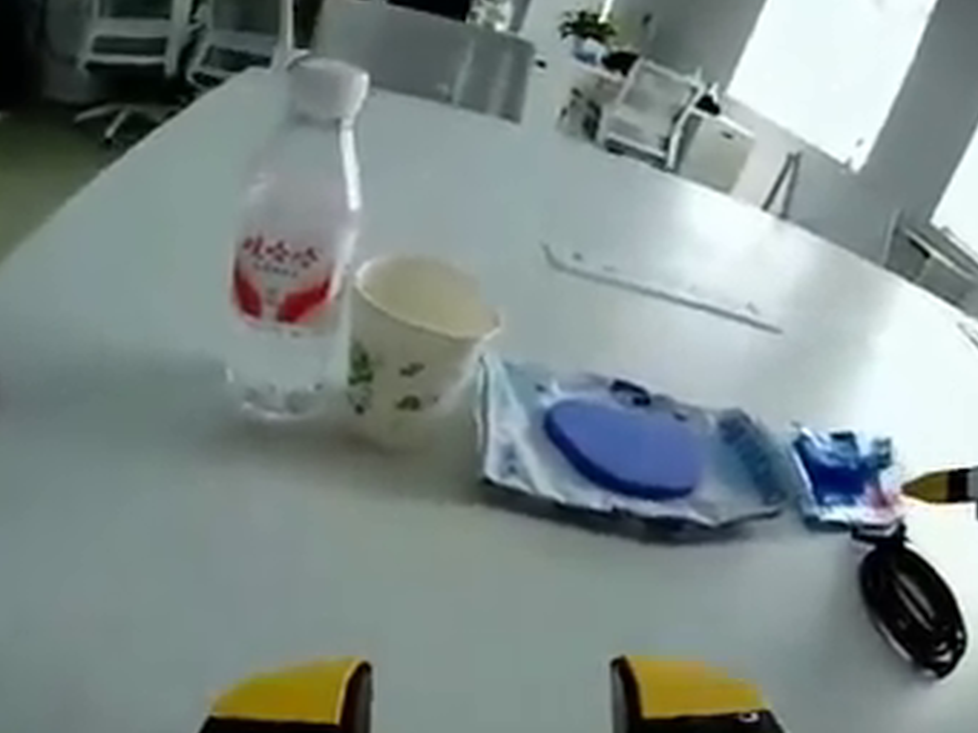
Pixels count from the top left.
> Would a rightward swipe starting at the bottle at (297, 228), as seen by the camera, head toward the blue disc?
yes
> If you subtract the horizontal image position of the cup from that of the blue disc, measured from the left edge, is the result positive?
yes
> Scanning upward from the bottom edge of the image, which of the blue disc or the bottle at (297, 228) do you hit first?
the blue disc
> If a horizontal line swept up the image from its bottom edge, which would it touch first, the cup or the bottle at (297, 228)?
the cup
